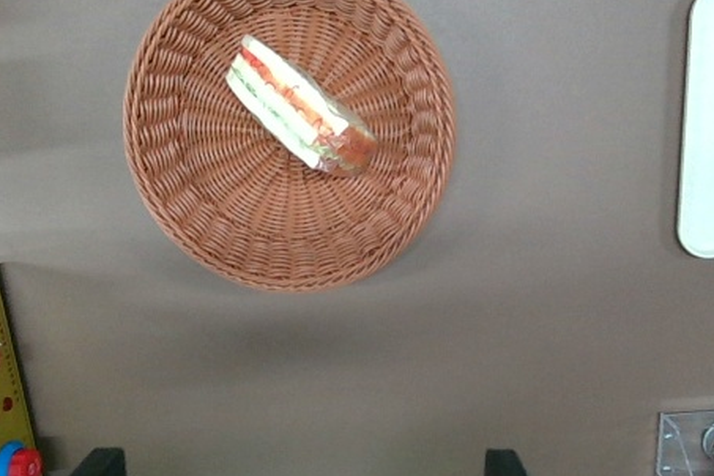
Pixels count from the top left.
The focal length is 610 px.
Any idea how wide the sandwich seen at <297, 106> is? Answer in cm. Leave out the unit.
5.4
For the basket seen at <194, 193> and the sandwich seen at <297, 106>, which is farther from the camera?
basket
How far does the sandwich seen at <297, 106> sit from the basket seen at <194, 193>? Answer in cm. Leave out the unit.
16.2
